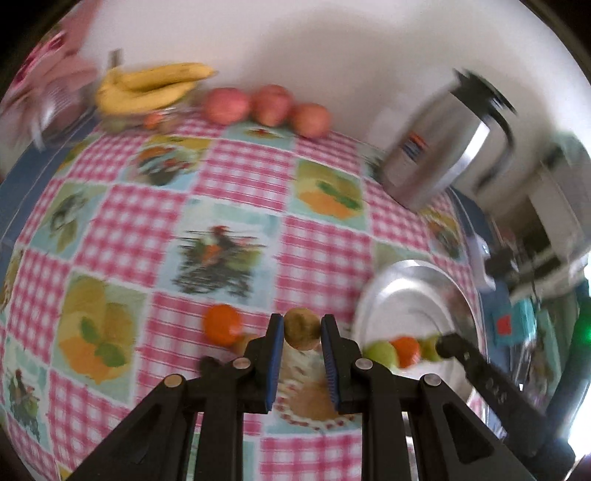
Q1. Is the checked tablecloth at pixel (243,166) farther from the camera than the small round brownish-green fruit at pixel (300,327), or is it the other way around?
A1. The checked tablecloth is deeper.

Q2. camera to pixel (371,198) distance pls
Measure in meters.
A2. About 0.338m.

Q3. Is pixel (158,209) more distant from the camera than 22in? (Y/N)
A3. N

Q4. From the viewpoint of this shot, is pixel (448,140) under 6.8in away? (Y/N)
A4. N

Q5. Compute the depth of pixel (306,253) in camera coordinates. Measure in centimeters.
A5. I'd estimate 26.2cm.

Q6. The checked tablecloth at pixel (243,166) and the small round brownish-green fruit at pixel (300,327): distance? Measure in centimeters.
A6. Looks like 24.8cm.

